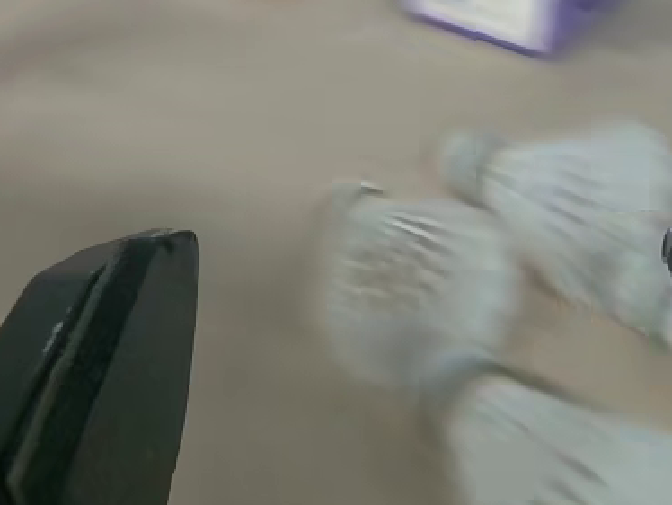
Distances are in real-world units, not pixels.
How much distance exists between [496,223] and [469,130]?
98mm

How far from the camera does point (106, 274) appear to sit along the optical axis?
77 millimetres

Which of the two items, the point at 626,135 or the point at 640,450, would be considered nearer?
the point at 640,450

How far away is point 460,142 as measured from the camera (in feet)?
0.88

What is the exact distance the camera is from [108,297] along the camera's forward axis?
73 millimetres

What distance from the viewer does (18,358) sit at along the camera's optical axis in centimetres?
6.6

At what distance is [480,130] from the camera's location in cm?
30.9

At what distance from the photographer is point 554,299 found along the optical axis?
0.773 ft

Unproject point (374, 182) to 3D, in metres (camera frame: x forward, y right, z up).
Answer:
(0.287, 0.016, 0.029)

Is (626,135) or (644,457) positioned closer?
(644,457)

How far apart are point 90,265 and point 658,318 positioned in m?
0.18

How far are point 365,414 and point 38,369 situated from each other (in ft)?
0.51

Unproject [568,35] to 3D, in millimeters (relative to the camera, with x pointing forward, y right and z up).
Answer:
(367, 126, 118)

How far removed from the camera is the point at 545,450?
0.642 feet

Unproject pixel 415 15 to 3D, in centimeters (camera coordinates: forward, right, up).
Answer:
(39.2, 4.6, 13.6)

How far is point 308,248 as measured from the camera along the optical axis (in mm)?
264

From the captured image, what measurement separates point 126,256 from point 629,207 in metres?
0.20

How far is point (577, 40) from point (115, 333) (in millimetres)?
354

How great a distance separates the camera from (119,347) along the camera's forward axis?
0.07 metres
